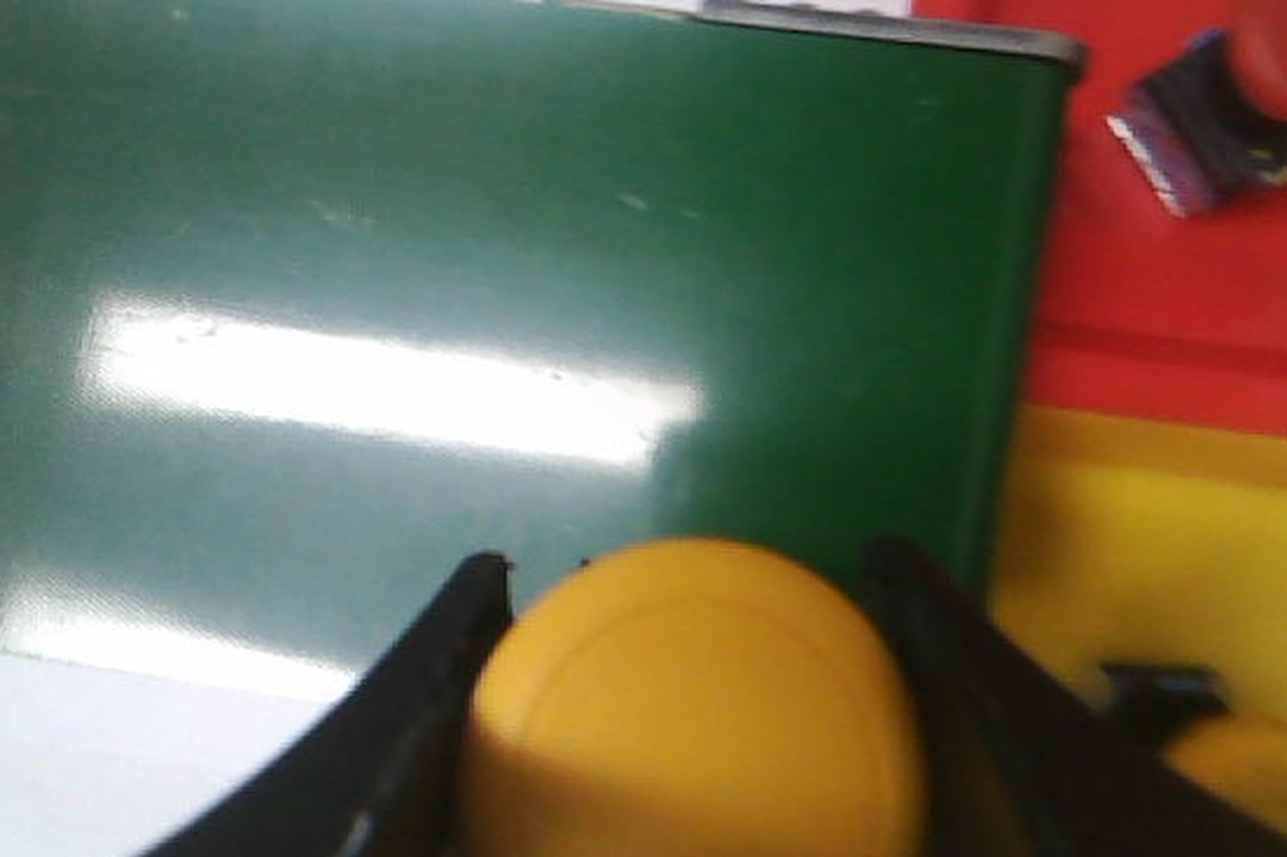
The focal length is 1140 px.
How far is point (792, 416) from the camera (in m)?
0.226
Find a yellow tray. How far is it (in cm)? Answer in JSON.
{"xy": [1262, 559], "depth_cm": 28.0}
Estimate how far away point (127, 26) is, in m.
0.241
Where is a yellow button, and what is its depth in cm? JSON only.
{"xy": [692, 736], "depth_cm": 8.4}
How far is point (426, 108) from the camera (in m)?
0.235
